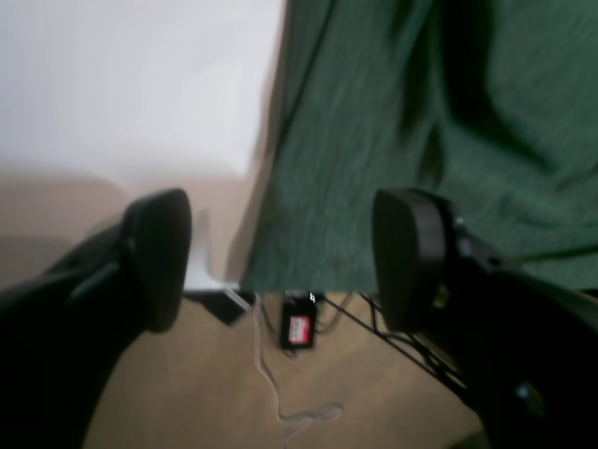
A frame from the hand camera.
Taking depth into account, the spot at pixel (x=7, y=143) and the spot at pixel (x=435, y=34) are 17.8 centimeters apart.
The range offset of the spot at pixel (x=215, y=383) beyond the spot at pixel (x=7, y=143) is 90.9 centimeters.
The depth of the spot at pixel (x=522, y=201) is 18.7 centimeters.
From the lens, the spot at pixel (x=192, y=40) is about 12.9 centimeters away.
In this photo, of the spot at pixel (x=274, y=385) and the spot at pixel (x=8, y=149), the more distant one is the spot at pixel (x=274, y=385).
